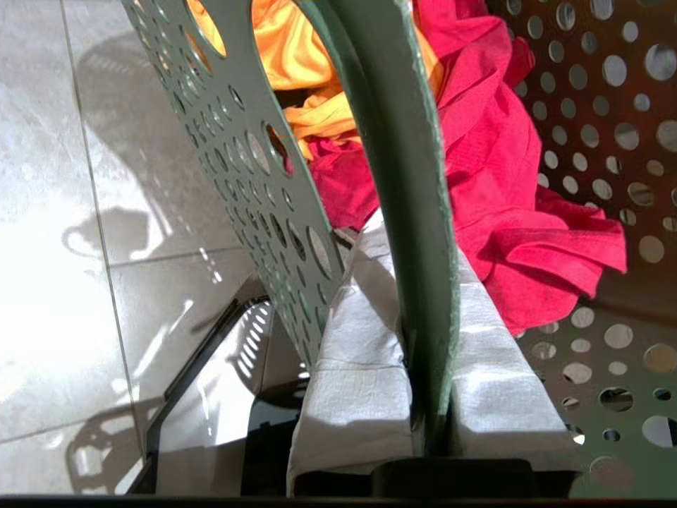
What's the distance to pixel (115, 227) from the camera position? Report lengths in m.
Approx. 0.712 metres

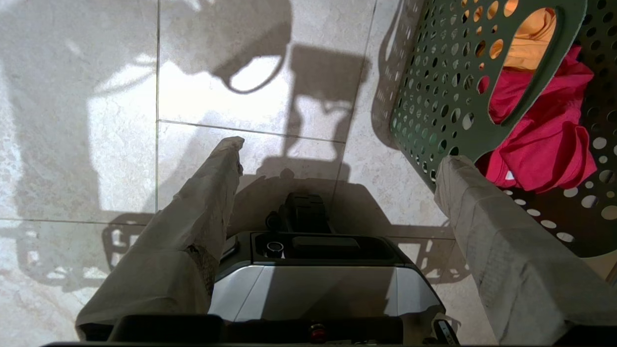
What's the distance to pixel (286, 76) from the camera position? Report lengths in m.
Approx. 0.603 metres

